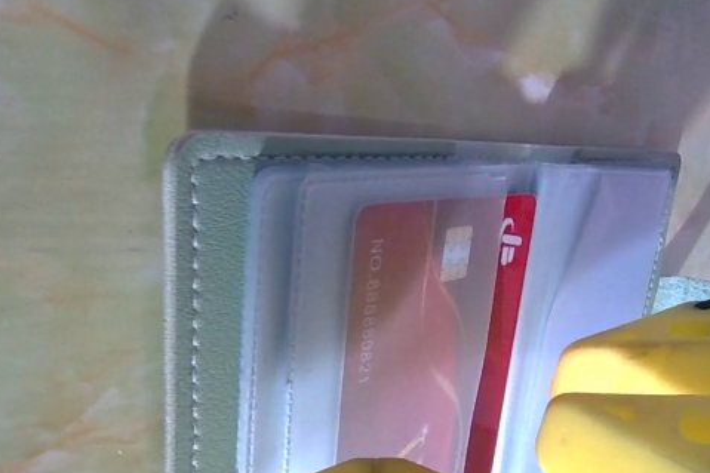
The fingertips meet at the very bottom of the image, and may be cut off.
Prompt: How far are the gripper fingertips from the red credit card at (415, 338)? Reply in plain English.
Response: It's 1.1 inches.

Prompt: How far away is the card holder at (203, 331) from the hand's fingertips? Reply in plain English.
Response: Close to 1.3 inches.

